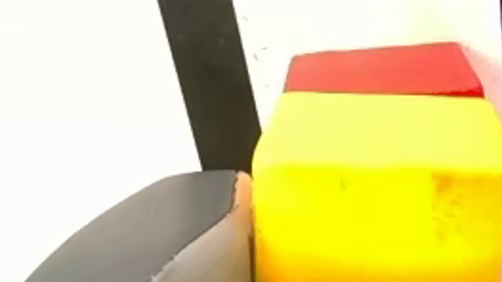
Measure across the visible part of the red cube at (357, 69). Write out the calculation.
True span: about 4.1 cm
Edge pixels: (289, 69), (474, 69)
Span in the image = 474 - 289 = 185 px
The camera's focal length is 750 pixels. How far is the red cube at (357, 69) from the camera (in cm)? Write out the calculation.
Distance from the camera = focal length * true span / span in the image = 750 * 4.1 / 185 = 16.6 cm
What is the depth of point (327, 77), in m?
0.160
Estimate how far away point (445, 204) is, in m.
0.102
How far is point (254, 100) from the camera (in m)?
0.190
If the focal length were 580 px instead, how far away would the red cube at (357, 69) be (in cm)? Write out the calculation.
Distance from the camera = focal length * true span / span in the image = 580 * 4.1 / 185 = 12.9 cm
